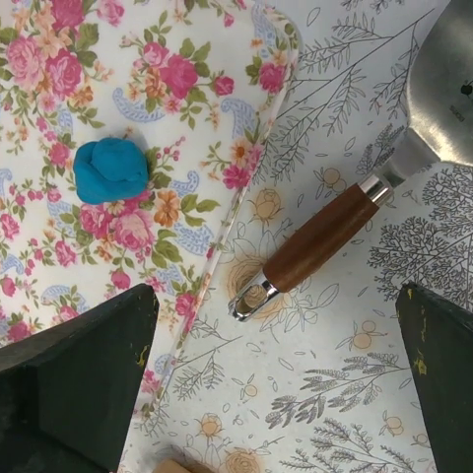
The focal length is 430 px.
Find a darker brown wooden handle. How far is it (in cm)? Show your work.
Pixel: (328, 231)
Edge pixels: (272, 282), (366, 196)
Size in pixels = √((366 - 272)² + (282 - 196)²) = 127 px
True size ≈ 7.5 cm
Depth = focal length · true size / size in pixels = 430 · 7.5 / 127 = 25.4 cm
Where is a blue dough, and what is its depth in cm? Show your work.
Pixel: (110, 163)
Edge pixels: (74, 176), (146, 162)
Size in pixels = √((146 - 74)² + (176 - 162)²) = 73 px
True size ≈ 4.3 cm
Depth = focal length · true size / size in pixels = 430 · 4.3 / 73 = 25.3 cm
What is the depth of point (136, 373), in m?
0.129
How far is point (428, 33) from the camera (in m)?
0.231
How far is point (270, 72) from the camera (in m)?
0.255
